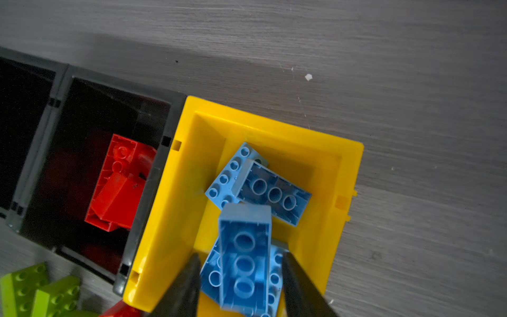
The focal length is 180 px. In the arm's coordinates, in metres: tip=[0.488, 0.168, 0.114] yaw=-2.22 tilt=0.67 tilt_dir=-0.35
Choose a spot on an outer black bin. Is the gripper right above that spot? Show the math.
Outer black bin: pixel (101, 106)
Where the gripper would land: (262, 226)
Error right in the picture ≈ -0.151 m
Error up in the picture ≈ 0.115 m
Picture right, in the arm's axes = (cos(yaw), sin(yaw)) = (cos(-2.22), sin(-2.22)) = (-0.605, -0.797)
Picture up, in the arm's axes = (-sin(yaw), cos(yaw)) = (0.797, -0.605)
Move = error right × picture right + error up × picture up = -0.151 × (-0.605, -0.797) + 0.115 × (0.797, -0.605) = (0.183, 0.051) m
Goal = tip + move = (0.488, 0.168) + (0.183, 0.051) = (0.671, 0.219) m
Length of the move = √(0.183² + 0.051²) = 0.190 m
Lined up (within 0.02 m)? 0.190 ≥ 0.02, so no
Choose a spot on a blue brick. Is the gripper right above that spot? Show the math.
Blue brick: pixel (219, 194)
Where the gripper would land: (262, 226)
Error right in the picture ≈ -0.037 m
Error up in the picture ≈ 0.032 m
Picture right, in the arm's axes = (cos(yaw), sin(yaw)) = (cos(-2.22), sin(-2.22)) = (-0.605, -0.797)
Picture up, in the arm's axes = (-sin(yaw), cos(yaw)) = (0.797, -0.605)
Move = error right × picture right + error up × picture up = -0.037 × (-0.605, -0.797) + 0.032 × (0.797, -0.605) = (0.048, 0.010) m
Goal = tip + move = (0.488, 0.168) + (0.048, 0.010) = (0.536, 0.178) m
Length of the move = √(0.048² + 0.010²) = 0.049 m
Lined up (within 0.02 m)? 0.049 ≥ 0.02, so no
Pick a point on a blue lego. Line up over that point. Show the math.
Blue lego: pixel (259, 187)
Where the gripper would land: (262, 226)
Error right in the picture ≈ 0.004 m
Error up in the picture ≈ 0.037 m
Picture right, in the arm's axes = (cos(yaw), sin(yaw)) = (cos(-2.22), sin(-2.22)) = (-0.605, -0.797)
Picture up, in the arm's axes = (-sin(yaw), cos(yaw)) = (0.797, -0.605)
Move = error right × picture right + error up × picture up = 0.004 × (-0.605, -0.797) + 0.037 × (0.797, -0.605) = (0.027, -0.026) m
Goal = tip + move = (0.488, 0.168) + (0.027, -0.026) = (0.515, 0.142) m
Length of the move = √(0.027² + (-0.026)²) = 0.037 m
Lined up before the move (within 0.02 m)? 0.037 ≥ 0.02, so no
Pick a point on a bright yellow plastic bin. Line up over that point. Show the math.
Bright yellow plastic bin: pixel (198, 163)
Where the gripper would land: (262, 226)
Error right in the picture ≈ -0.045 m
Error up in the picture ≈ 0.056 m
Picture right, in the arm's axes = (cos(yaw), sin(yaw)) = (cos(-2.22), sin(-2.22)) = (-0.605, -0.797)
Picture up, in the arm's axes = (-sin(yaw), cos(yaw)) = (0.797, -0.605)
Move = error right × picture right + error up × picture up = -0.045 × (-0.605, -0.797) + 0.056 × (0.797, -0.605) = (0.072, 0.002) m
Goal = tip + move = (0.488, 0.168) + (0.072, 0.002) = (0.560, 0.170) m
Length of the move = √(0.072² + 0.002²) = 0.072 m
Lined up before the move (within 0.02 m)? 0.072 ≥ 0.02, so no
